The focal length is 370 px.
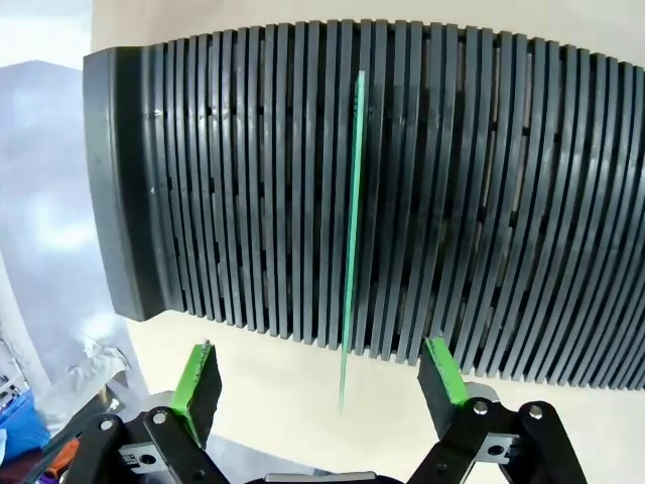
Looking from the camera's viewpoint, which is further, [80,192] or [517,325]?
[80,192]

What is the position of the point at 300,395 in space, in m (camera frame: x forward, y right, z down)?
(0.261, -0.016, 0.112)

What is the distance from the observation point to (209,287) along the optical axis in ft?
0.73

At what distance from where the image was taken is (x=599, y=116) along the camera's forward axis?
0.12 metres

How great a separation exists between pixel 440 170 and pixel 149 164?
165 mm

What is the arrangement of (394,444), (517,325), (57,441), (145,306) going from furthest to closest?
(57,441)
(394,444)
(145,306)
(517,325)

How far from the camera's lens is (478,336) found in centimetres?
18.0

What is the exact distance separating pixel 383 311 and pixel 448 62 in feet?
0.43

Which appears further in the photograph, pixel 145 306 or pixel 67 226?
pixel 67 226

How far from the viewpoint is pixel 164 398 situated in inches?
4.53

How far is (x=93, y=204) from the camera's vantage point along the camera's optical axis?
0.20 m

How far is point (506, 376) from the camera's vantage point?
0.18 meters

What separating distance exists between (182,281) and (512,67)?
22.6 centimetres

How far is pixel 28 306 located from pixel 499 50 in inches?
122.42

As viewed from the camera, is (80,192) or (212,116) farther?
(80,192)

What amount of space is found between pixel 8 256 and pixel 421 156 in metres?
3.04

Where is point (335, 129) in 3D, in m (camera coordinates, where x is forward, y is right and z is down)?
(0.167, 0.006, -0.056)

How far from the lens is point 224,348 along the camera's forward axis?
269 mm

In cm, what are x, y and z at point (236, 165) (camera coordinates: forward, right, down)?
(19.1, -4.6, -4.4)

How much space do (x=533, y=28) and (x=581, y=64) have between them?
0.109 ft

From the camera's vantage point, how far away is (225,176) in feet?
0.62

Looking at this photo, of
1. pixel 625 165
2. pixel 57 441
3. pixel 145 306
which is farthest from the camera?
pixel 57 441

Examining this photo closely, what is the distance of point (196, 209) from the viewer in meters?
0.20
